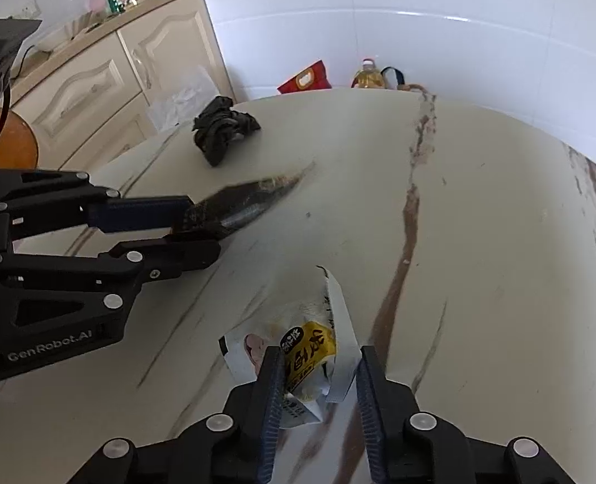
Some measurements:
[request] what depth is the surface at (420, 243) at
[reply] 5.9 inches.
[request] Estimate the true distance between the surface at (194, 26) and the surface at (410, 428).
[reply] 46.4 inches.
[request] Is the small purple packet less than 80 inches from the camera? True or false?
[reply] No small purple packet in view, so I can't say.
